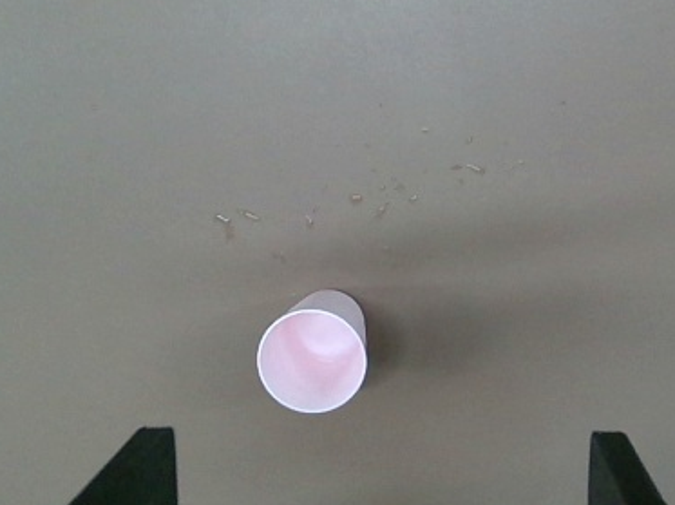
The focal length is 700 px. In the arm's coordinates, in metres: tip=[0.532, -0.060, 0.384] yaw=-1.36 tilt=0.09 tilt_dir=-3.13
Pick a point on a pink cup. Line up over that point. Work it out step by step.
Pink cup: at (310, 355)
Going straight down, the gripper lands at: (426, 175)
Gap right in the image ≈ -0.094 m
Gap up in the image ≈ -0.140 m
Image right, in the arm's axes = (cos(yaw), sin(yaw)) = (cos(-1.36), sin(-1.36)) = (0.209, -0.978)
Image up, in the arm's axes = (-sin(yaw), cos(yaw)) = (0.978, 0.209)
Move = gap right × image right + gap up × image up = -0.094 × (0.209, -0.978) + (-0.140) × (0.978, 0.209) = (-0.157, 0.063) m
Target = tip + move = (0.532, -0.060) + (-0.157, 0.063) = (0.375, 0.003) m
Length of the move = √((-0.157)² + 0.063²) = 0.169 m
Already lined up (within 0.02 m)? 0.169 ≥ 0.02, so no
